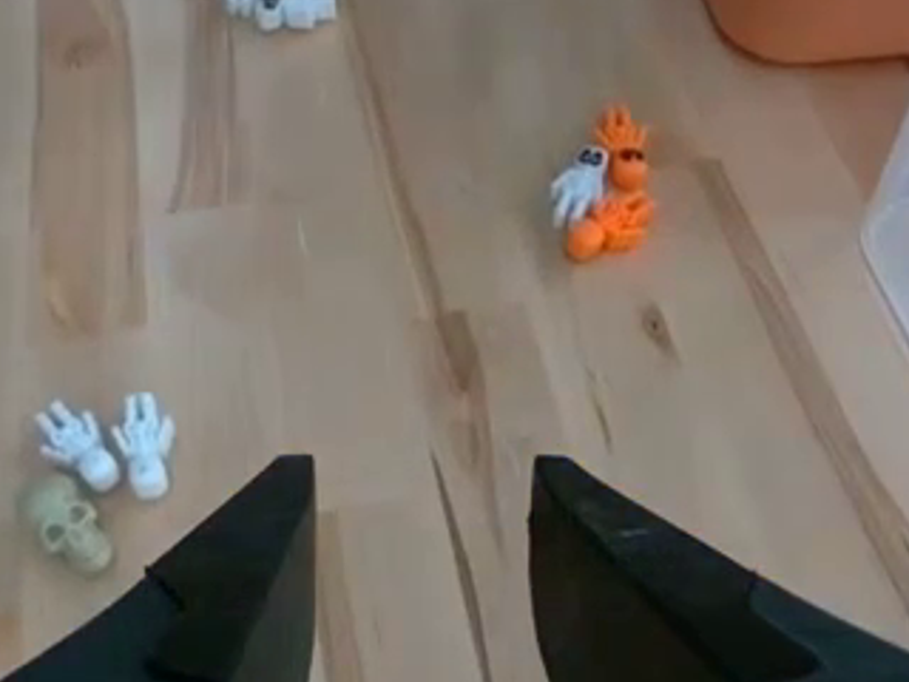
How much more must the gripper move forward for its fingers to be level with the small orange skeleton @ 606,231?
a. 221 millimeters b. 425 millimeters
a.
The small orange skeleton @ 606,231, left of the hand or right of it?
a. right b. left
a.
